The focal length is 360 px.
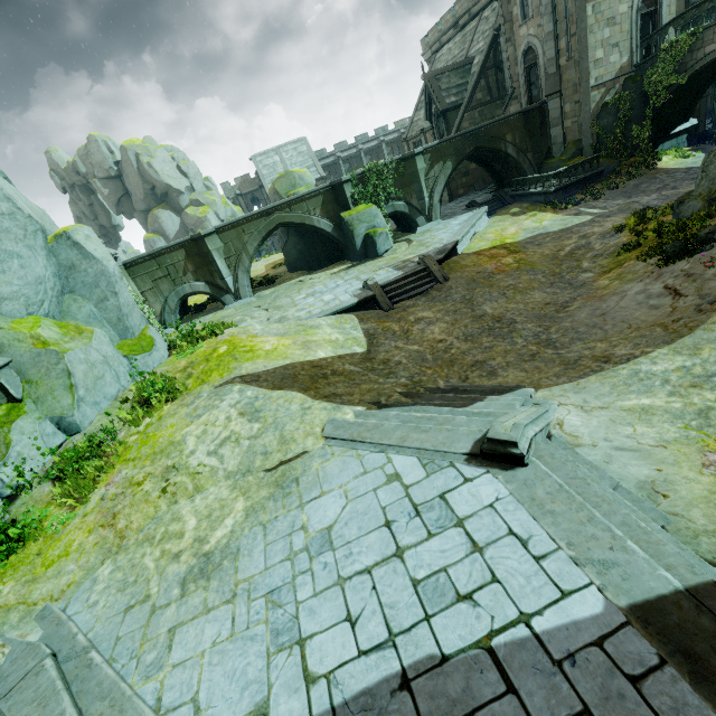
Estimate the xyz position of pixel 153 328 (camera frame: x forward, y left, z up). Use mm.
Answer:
(14852, 8470, 1230)

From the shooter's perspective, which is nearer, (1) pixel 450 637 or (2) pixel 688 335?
(1) pixel 450 637

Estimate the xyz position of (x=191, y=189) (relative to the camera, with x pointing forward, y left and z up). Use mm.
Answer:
(49781, 23102, 23413)

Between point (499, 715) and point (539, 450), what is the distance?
11.3 feet

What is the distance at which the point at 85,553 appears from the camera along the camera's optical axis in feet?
22.9

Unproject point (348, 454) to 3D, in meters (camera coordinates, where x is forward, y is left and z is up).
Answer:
(7.16, 0.19, -1.94)

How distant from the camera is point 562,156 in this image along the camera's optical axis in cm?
2527

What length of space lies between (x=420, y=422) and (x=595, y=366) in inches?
180

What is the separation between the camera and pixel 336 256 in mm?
25672

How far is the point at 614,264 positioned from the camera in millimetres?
13445

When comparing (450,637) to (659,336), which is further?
(659,336)

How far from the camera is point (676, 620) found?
3.46 m

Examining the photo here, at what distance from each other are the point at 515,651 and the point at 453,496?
2.05 metres

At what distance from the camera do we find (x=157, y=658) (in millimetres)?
4852

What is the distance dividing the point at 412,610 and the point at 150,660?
3666 millimetres

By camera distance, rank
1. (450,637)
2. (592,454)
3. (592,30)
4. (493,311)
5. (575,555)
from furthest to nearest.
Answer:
1. (592,30)
2. (493,311)
3. (592,454)
4. (575,555)
5. (450,637)

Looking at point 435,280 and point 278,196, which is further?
point 278,196

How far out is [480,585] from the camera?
14.1 feet

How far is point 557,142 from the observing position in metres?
25.4

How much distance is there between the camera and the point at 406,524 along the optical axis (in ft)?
17.6

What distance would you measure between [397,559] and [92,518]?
6.76 m

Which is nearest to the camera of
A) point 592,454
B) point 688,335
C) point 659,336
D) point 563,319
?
point 592,454

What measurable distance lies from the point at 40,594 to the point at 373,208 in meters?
22.8
